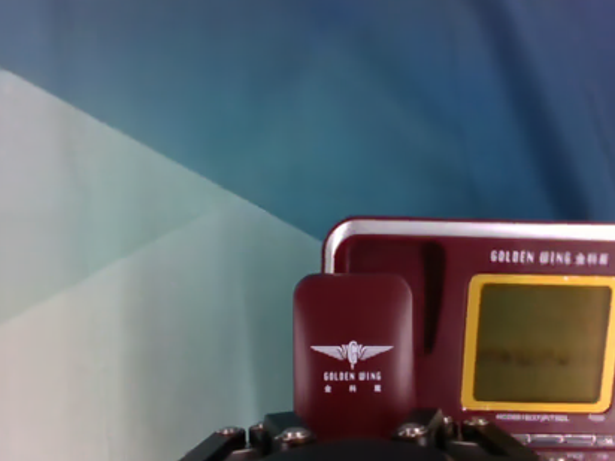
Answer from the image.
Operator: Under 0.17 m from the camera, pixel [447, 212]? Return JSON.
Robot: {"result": false}
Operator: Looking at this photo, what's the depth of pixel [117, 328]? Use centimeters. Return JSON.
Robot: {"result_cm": 36.9}
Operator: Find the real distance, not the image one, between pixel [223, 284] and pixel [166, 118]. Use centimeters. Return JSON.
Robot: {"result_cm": 9.4}
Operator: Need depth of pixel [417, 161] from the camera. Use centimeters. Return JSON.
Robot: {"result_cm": 37.2}
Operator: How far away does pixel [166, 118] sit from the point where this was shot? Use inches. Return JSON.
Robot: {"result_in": 14.7}
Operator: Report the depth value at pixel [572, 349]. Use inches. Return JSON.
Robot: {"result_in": 12.2}
